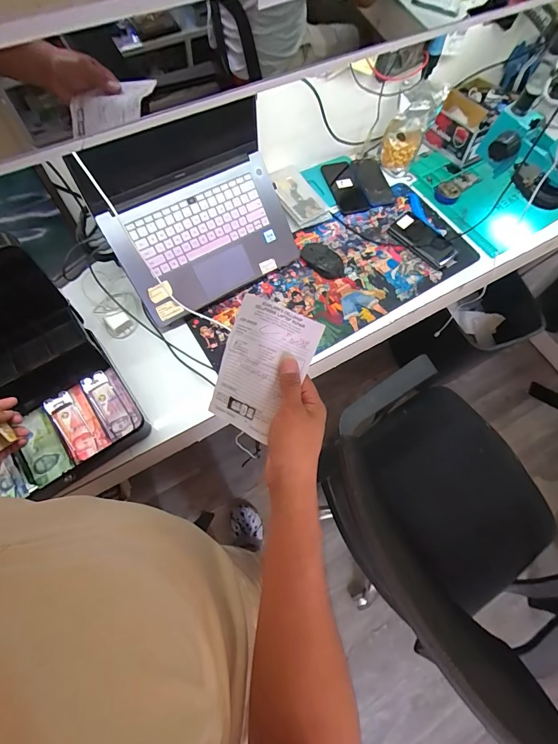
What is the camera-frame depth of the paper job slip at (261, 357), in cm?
42.5
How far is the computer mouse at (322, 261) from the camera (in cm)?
83.8
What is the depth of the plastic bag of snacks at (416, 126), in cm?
91.7
